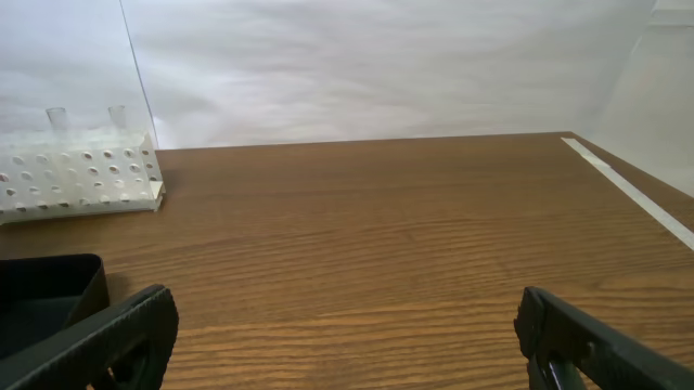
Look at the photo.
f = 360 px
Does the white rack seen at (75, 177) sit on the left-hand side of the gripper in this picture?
Yes.

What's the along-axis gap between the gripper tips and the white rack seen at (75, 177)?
0.290 meters forward.

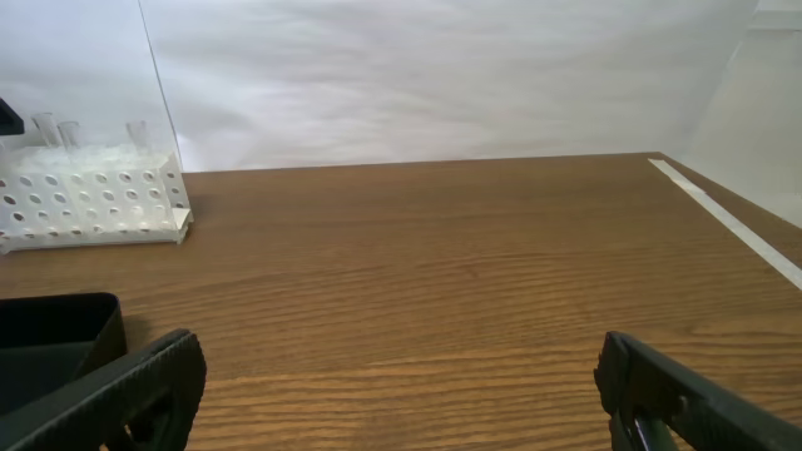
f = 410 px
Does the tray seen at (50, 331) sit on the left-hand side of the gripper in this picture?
Yes.

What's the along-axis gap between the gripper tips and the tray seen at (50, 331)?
0.163 meters forward.

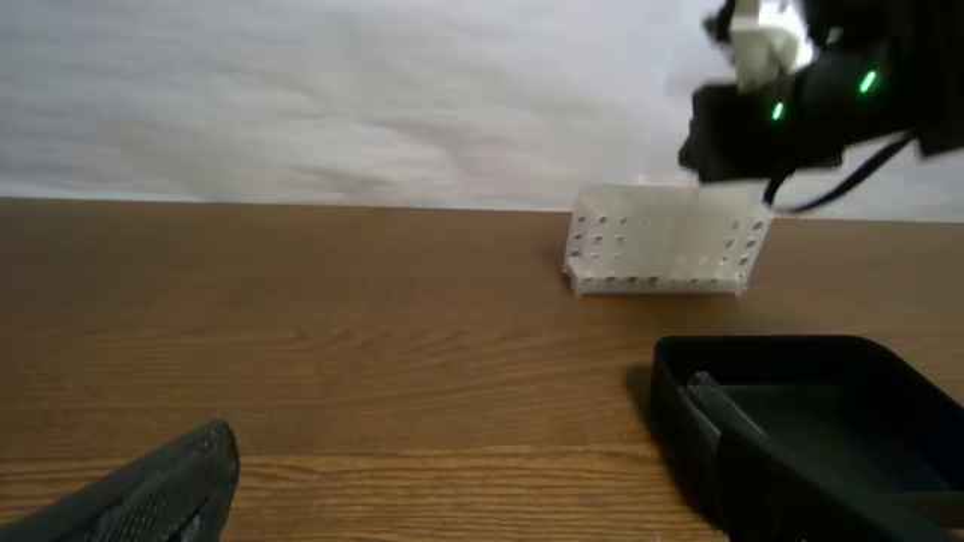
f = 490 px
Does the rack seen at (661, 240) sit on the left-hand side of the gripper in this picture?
No.

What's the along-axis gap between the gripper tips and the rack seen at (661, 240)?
0.364 meters forward.

